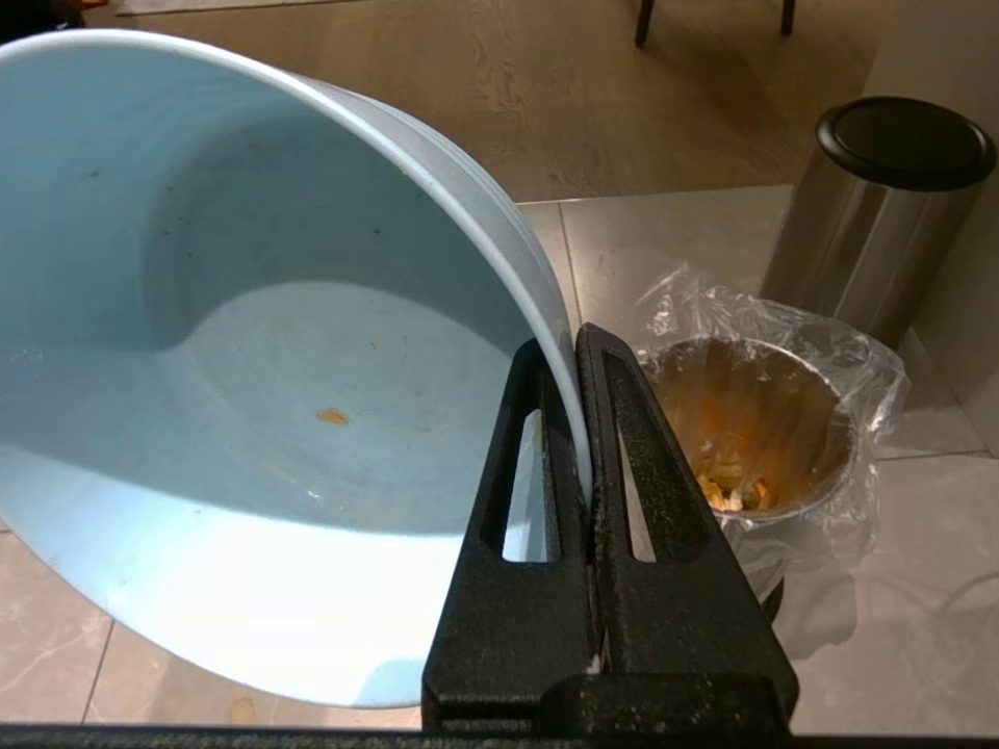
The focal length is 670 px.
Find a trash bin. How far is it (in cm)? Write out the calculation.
Location: (901, 164)
Endpoints: (800, 181), (951, 240)
Span in the image = √((951 − 800)² + (240 − 181)²) = 162 px
Real span ≈ 19.1 cm
Depth = focal length × real span ÷ span in the image = 670 × 19.1 ÷ 162 = 79.0 cm
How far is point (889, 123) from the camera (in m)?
0.825
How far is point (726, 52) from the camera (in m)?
1.645
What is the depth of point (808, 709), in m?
0.687
